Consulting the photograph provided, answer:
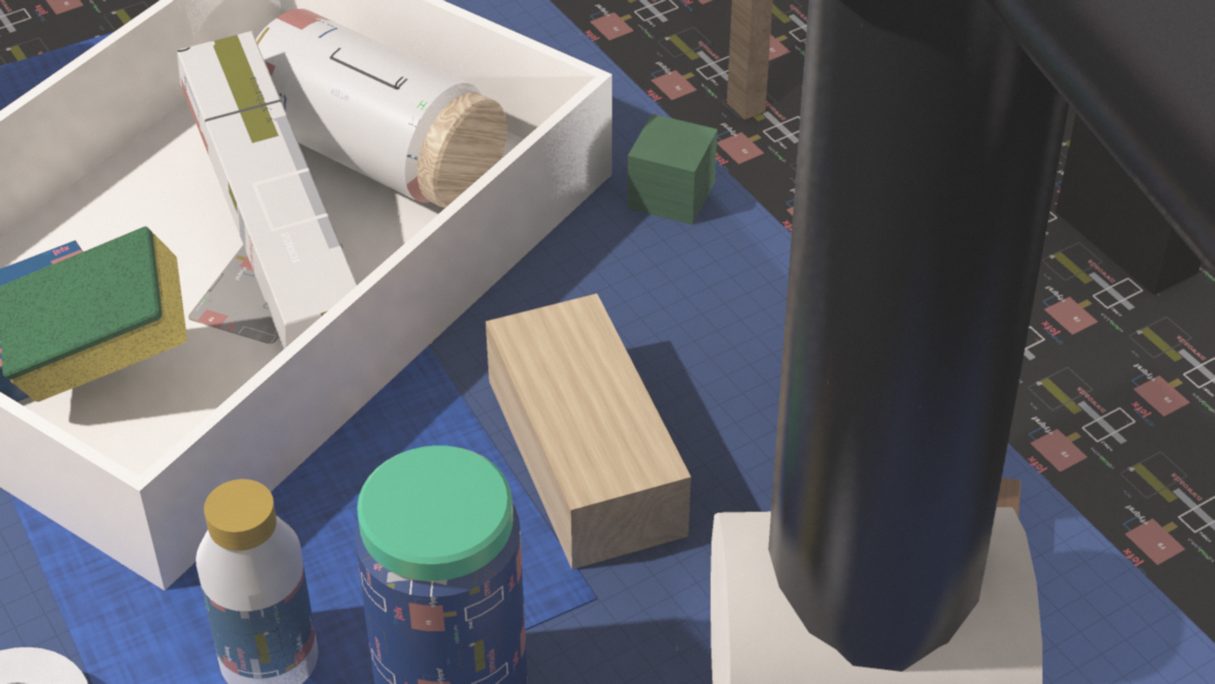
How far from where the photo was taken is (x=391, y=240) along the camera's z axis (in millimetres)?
1174

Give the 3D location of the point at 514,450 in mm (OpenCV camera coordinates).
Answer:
(-49, 57, 1066)

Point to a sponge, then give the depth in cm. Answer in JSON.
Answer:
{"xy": [91, 314], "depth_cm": 103.2}

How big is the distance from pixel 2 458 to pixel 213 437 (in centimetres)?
12.3

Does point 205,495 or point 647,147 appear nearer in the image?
point 205,495

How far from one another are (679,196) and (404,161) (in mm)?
159

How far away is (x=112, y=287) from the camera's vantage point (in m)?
1.036

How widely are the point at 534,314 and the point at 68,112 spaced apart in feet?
1.038

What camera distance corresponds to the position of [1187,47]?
49.4 cm

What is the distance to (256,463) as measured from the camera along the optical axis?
3.355ft

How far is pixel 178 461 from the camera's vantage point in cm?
96.4

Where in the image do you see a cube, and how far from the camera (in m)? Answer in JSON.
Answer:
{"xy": [672, 168], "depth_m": 1.165}

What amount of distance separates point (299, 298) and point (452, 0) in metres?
0.334

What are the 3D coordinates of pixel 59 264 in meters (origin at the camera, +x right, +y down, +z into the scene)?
(-0.283, -0.040, 1.056)

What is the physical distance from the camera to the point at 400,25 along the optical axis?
1.243 meters

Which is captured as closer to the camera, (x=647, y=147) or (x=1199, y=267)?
(x=647, y=147)

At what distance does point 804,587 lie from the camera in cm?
71.8

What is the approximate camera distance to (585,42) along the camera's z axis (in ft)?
4.300

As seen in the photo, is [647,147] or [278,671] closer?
[278,671]
